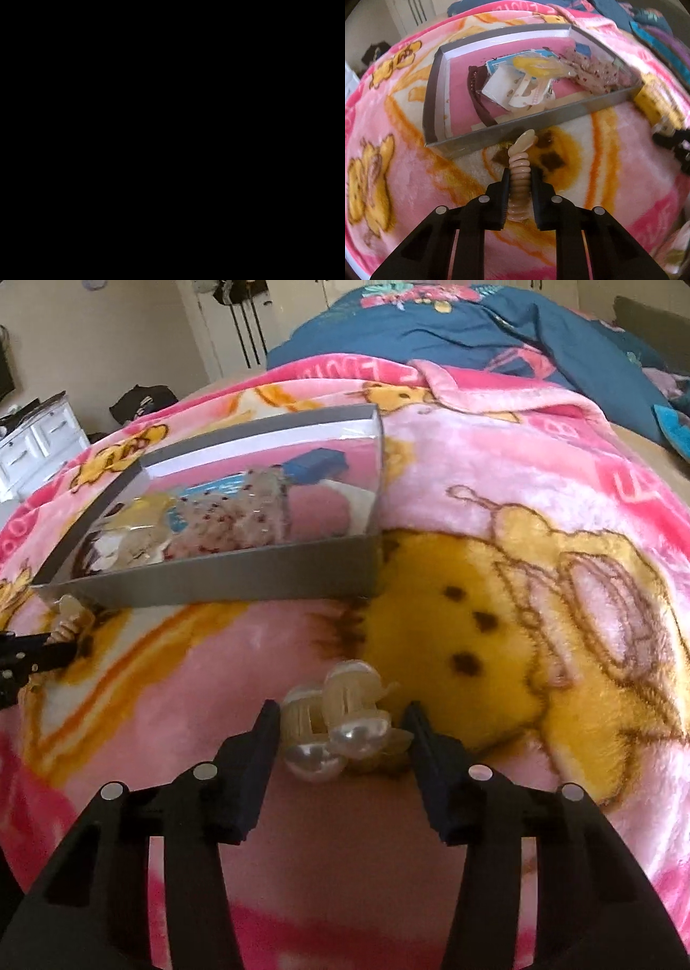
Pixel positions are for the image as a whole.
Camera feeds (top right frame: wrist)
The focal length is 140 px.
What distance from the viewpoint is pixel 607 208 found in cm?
10.4

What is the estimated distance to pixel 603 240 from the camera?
4.2 cm

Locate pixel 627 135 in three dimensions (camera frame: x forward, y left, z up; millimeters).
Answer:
(137, -137, 5)

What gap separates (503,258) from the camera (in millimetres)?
90

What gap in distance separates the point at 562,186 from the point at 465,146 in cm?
9.6

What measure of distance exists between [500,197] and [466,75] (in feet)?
0.64

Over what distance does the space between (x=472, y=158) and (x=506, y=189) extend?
0.06 meters

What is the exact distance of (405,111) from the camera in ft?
0.57

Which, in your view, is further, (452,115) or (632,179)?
(452,115)

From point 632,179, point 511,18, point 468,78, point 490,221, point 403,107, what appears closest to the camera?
point 490,221

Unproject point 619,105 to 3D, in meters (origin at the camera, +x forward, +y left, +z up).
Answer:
(0.160, -0.148, 0.050)

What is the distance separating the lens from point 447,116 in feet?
0.53

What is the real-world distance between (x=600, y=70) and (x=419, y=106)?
27.5cm

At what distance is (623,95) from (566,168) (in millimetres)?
126

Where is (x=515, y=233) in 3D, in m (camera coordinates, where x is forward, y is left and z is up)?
(0.101, 0.002, -0.080)

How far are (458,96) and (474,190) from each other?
5.11 inches

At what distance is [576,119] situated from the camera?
0.15 metres

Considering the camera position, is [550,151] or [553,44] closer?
[550,151]

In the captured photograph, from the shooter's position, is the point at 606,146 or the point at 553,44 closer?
the point at 606,146

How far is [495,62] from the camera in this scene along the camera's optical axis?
206mm

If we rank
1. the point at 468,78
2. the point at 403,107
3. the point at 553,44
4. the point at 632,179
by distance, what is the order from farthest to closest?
the point at 553,44
the point at 403,107
the point at 468,78
the point at 632,179

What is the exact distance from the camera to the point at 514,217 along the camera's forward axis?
0.10m

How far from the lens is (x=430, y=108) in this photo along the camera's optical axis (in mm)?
136
